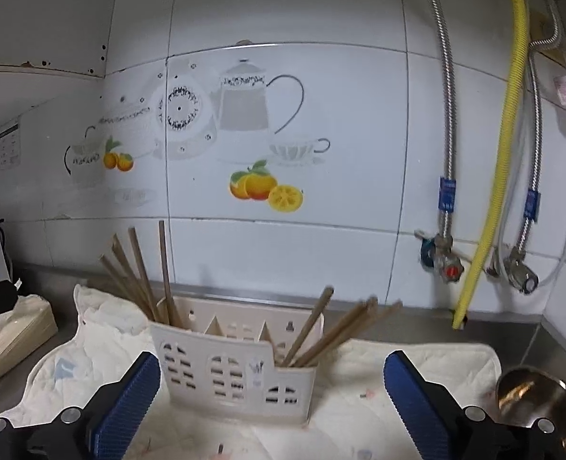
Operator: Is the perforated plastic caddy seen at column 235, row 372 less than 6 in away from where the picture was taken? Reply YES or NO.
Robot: NO
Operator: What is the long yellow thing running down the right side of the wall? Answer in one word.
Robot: Hose
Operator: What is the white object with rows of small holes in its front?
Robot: It is a plastic holder with compartments for utensils.
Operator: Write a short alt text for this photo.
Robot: A white plastic holder with brown sticks in it stands on a pale cloth in front of a tiled kitchen wall.
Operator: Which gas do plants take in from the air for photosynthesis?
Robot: Carbon dioxide
